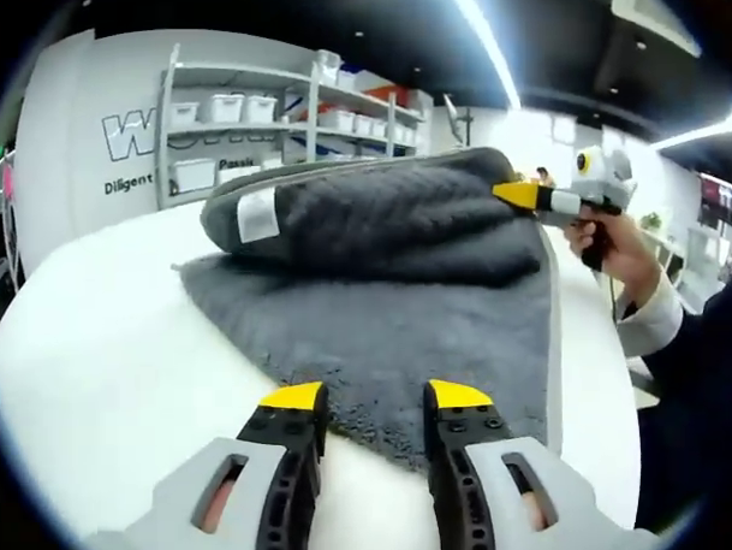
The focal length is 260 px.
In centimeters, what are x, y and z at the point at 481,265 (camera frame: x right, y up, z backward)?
(10.3, 0.8, -21.2)

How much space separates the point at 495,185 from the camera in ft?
0.73

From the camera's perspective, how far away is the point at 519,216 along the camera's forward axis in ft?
0.74

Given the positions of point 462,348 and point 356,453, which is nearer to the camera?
point 356,453

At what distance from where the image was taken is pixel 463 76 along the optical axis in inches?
132.83

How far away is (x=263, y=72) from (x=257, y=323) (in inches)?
98.93

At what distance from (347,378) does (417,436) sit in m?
0.04

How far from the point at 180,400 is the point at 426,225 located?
222mm

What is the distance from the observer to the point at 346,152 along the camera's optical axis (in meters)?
3.65

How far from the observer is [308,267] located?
0.720 ft

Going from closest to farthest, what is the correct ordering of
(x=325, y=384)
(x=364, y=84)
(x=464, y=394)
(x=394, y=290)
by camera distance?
1. (x=464, y=394)
2. (x=325, y=384)
3. (x=394, y=290)
4. (x=364, y=84)

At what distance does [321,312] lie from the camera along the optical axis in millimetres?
167

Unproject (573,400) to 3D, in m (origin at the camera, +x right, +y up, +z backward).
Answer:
(0.132, -0.081, -0.108)

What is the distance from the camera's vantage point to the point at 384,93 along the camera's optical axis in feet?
12.78

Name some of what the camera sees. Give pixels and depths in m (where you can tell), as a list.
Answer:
- white round table [90,344]
- dark grey towel [391,320]: 0.161 m
- white label [257,214]

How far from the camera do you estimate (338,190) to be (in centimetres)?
19.9

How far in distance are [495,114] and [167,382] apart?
6.62 metres

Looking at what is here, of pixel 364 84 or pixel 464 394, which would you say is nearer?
pixel 464 394
